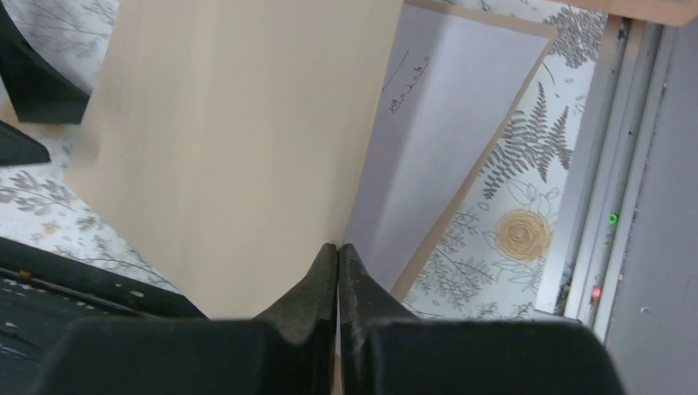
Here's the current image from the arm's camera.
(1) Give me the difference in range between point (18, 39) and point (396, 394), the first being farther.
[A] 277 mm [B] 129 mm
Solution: A
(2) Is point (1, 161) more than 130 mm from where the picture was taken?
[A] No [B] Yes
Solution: B
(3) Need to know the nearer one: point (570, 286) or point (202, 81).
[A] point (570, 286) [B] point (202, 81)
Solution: B
